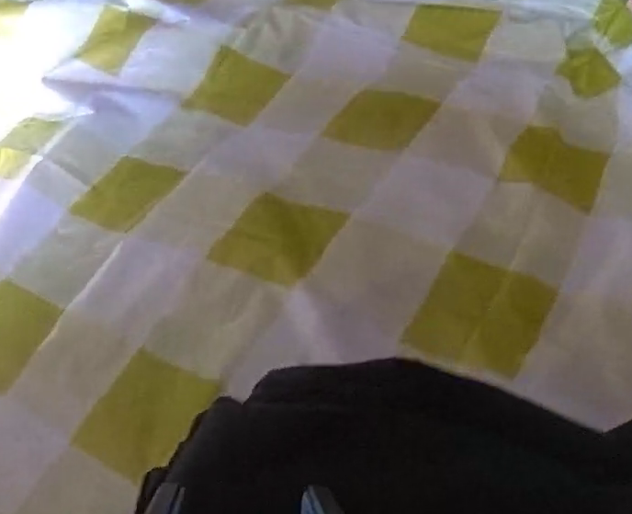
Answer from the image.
distance from camera to pixel (151, 253)? (Unit: meters) Use a full sentence.
Pixel (151, 253) lies at roughly 0.362 m from the camera.
ok so pixel (296, 143) and pixel (14, 348), which one is further away from the camera in this shot
Use a full sentence.
From the camera's viewpoint, the farther of pixel (296, 143) and pixel (14, 348) is pixel (296, 143).
Looking at this photo, what's the depth of pixel (196, 295)? (Unit: meters) Use a full sentence.
The distance between the camera and pixel (196, 295) comes out to 0.335 m.
Roughly how much farther back than pixel (623, 227) is pixel (552, 106)? (Unit: meters) Use a full sentence.
Relative to the camera, pixel (552, 106) is deeper than pixel (623, 227) by 0.077 m.
What's the distance to pixel (147, 262) from the camera position? (Unit: meters) Use a full sentence.
From the lens, pixel (147, 262) is about 0.357 m away.
